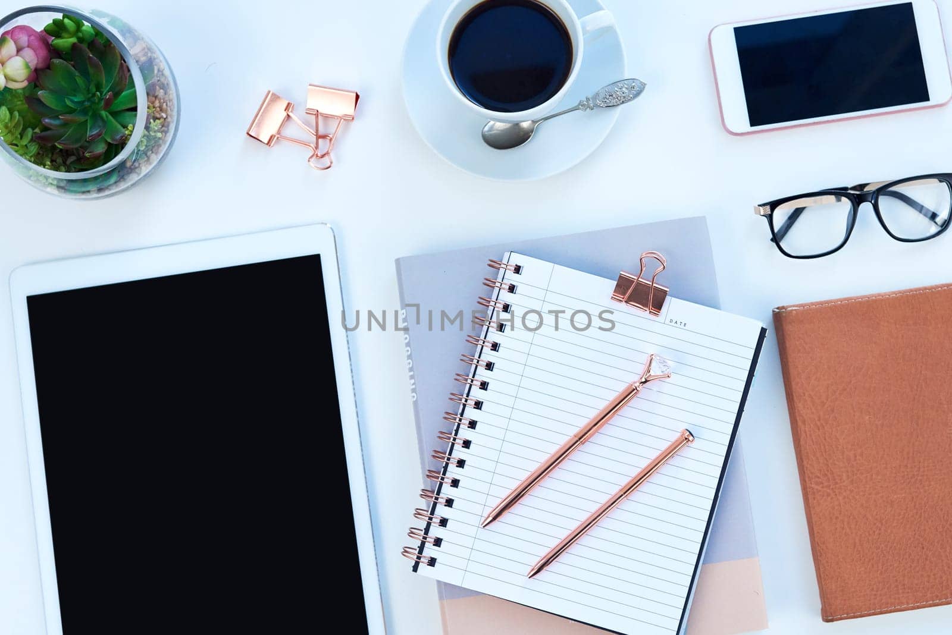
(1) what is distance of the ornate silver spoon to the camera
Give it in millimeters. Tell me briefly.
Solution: Relative to the camera, the ornate silver spoon sits at a depth of 564 mm.
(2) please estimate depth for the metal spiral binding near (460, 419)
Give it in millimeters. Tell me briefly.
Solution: From the lens, the metal spiral binding near (460, 419) is about 568 mm away.
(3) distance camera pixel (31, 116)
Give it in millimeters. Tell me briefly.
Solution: Seen from the camera, pixel (31, 116) lies at a depth of 525 mm.
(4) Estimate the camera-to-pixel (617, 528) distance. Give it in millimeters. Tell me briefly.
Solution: Pixel (617, 528) has a depth from the camera of 566 mm.
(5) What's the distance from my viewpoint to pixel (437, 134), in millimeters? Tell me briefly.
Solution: Pixel (437, 134) sits 569 mm from the camera.
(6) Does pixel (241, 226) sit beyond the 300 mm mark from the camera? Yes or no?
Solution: yes
